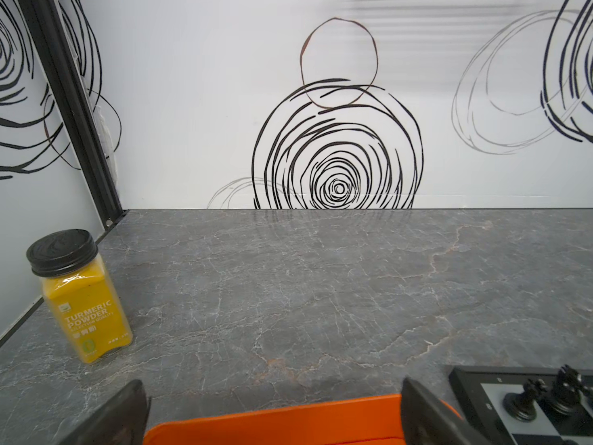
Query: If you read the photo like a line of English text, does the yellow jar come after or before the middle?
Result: before
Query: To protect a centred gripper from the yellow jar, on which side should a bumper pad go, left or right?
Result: left
